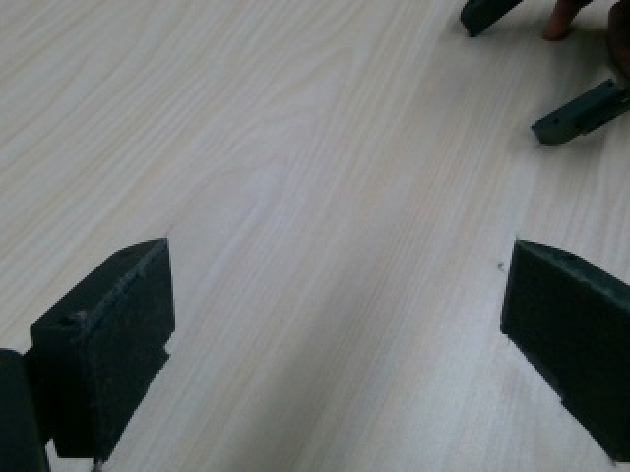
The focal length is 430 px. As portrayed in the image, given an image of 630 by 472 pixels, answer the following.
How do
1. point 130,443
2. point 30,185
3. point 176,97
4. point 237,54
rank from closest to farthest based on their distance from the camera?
point 130,443 → point 30,185 → point 176,97 → point 237,54

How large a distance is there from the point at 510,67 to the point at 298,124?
0.145m

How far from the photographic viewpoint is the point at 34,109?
0.767 ft

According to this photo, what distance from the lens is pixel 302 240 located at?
0.207 metres

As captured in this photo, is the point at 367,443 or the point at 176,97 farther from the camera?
the point at 176,97

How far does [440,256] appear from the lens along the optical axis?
0.207 m

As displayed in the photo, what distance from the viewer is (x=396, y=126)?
0.802 feet

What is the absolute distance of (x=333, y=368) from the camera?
0.590 ft

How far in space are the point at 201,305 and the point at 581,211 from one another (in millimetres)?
197

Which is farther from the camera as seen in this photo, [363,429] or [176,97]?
[176,97]

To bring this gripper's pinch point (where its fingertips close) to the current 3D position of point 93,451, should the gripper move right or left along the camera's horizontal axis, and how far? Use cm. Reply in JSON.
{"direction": "left", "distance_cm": 4.1}

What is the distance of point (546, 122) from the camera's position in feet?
0.740

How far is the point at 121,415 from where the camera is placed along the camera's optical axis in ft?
0.235

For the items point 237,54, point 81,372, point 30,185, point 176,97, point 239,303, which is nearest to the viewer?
point 81,372

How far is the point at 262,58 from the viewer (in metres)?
0.264

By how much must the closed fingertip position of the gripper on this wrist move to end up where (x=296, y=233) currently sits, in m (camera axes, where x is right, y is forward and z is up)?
(-0.015, 0.095, 0.009)

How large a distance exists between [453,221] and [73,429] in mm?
190

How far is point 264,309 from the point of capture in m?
0.189

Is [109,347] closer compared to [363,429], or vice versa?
[109,347]

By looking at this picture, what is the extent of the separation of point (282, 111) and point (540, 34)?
18.9 cm

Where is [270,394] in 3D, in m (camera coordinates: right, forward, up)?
(-0.018, 0.174, -0.065)

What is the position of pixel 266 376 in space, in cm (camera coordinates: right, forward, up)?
(-2.0, 17.7, -5.8)

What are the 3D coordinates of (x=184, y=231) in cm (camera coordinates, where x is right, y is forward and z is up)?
(-6.3, 20.5, 0.2)

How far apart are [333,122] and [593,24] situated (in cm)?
20.7

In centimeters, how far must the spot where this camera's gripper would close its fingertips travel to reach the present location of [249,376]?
8.7

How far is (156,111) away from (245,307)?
0.128m

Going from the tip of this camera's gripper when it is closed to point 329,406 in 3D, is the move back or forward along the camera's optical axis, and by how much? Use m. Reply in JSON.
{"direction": "forward", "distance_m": 0.059}
